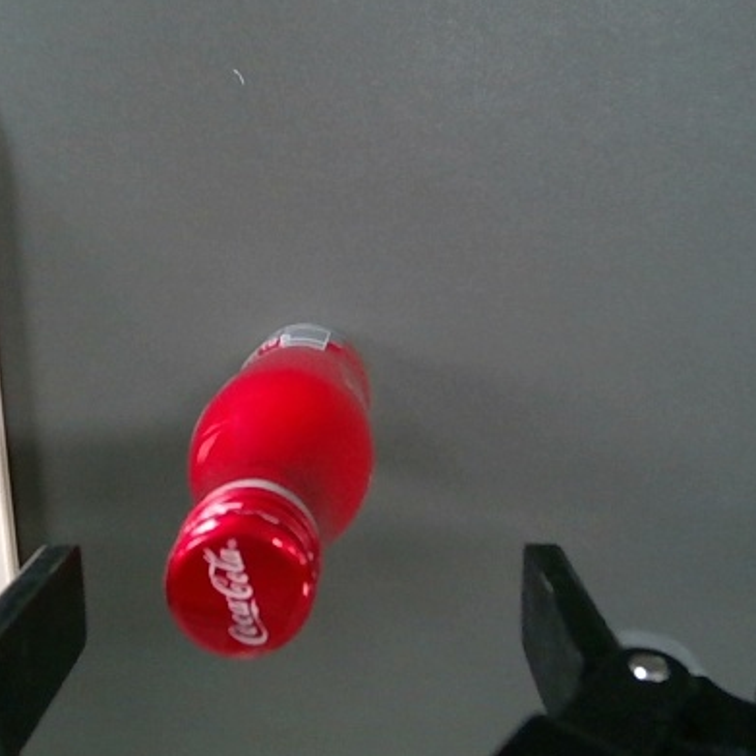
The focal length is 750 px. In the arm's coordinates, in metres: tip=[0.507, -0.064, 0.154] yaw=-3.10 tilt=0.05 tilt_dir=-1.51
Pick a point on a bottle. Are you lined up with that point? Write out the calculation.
Bottle: pixel (277, 478)
Going straight down, the gripper lands at: (295, 558)
Error right in the image ≈ -0.004 m
Error up in the image ≈ 0.015 m
Image right, in the arm's axes = (cos(yaw), sin(yaw)) = (cos(-3.10), sin(-3.10)) = (-0.999, -0.042)
Image up, in the arm's axes = (-sin(yaw), cos(yaw)) = (0.042, -0.999)
Move = error right × image right + error up × image up = -0.004 × (-0.999, -0.042) + 0.015 × (0.042, -0.999) = (0.005, -0.015) m
New position = tip + move = (0.507, -0.064) + (0.005, -0.015) = (0.512, -0.079) m
Length of the move = √(0.005² + (-0.015)²) = 0.016 m
Lined up (within 0.02 m)? 0.016 < 0.02, so yes
